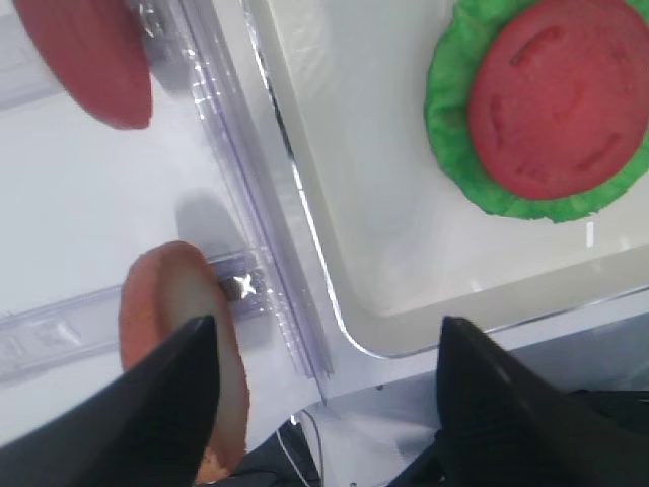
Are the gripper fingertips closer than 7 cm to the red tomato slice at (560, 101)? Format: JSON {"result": false}
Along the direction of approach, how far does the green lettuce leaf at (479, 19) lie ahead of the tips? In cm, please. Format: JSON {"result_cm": 11.4}
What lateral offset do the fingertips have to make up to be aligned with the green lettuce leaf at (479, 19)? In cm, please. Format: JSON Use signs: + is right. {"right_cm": 6.2}
